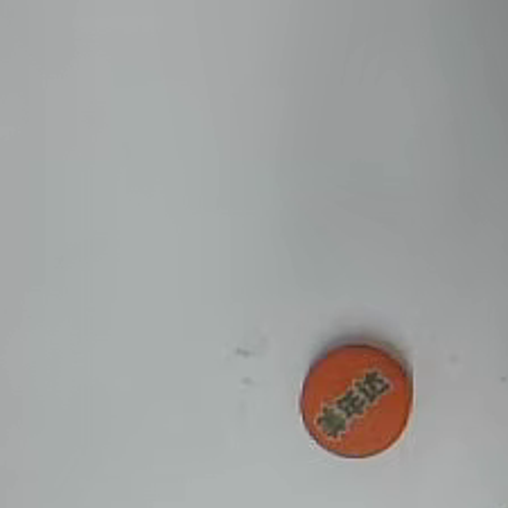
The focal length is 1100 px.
The estimated width of the small round orange screw cap located at (357, 396) is 26 millimeters.
The small round orange screw cap located at (357, 396) lies at roughly 276 millimeters from the camera.
